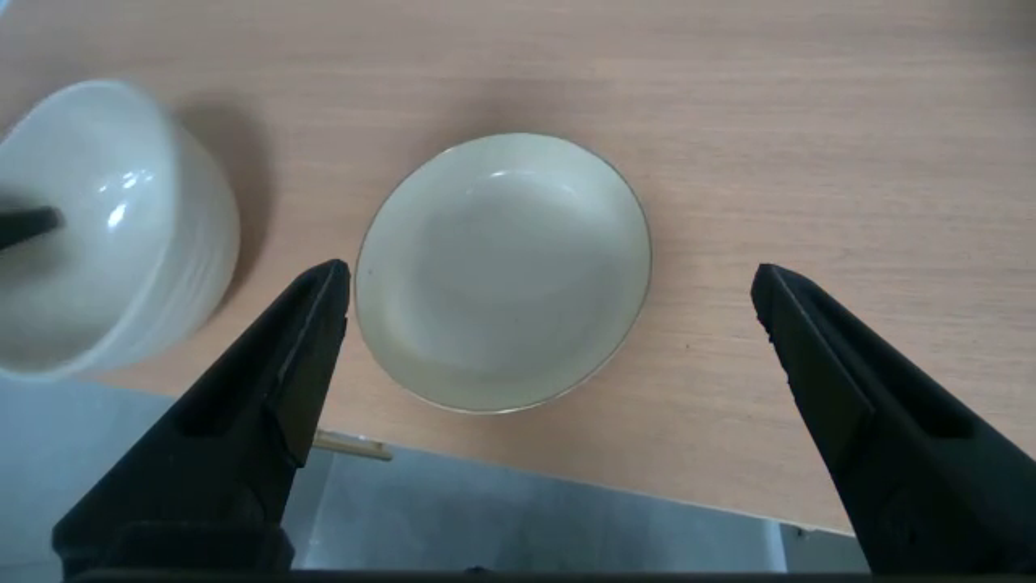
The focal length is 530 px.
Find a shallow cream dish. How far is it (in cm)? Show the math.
Position in the image: (504, 271)
Opposite edges: (436, 405), (568, 142)
Apparent size = √((568 − 436)² + (405 − 142)²) = 294 px
Real size ≈ 14.5 cm
Depth = focal length × real size / apparent size = 530 × 14.5 / 294 = 26.1 cm
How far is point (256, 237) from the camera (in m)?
0.333
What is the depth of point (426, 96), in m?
0.329
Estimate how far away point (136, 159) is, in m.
0.322
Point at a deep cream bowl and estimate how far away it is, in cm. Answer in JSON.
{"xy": [106, 219], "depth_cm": 32.6}
